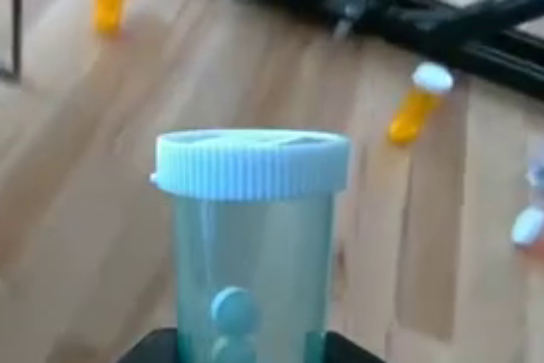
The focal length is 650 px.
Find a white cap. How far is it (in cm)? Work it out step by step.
Location: (218, 164)
Endpoints: (156, 165), (347, 165)
Size in pixels = 347 - 156 = 191 px
Actual size ≈ 2.7 cm
Distance from the camera = focal length * actual size / size in pixels = 650 * 2.7 / 191 = 9.2 cm
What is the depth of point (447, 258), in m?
0.441
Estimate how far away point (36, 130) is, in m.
0.437
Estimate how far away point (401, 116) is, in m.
0.493
